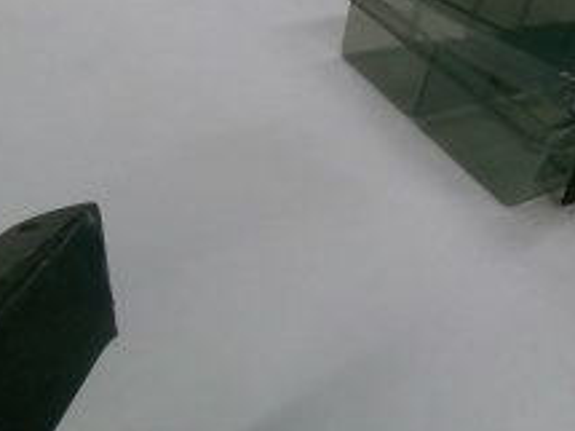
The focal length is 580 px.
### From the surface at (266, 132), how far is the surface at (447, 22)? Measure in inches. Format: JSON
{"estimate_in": 3.4}

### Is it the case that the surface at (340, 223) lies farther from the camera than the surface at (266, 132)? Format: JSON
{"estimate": false}

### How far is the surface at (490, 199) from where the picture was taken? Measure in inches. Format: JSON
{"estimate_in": 9.2}

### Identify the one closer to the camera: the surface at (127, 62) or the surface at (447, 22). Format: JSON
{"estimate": "surface at (447, 22)"}

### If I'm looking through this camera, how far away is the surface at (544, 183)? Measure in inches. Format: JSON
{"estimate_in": 8.8}

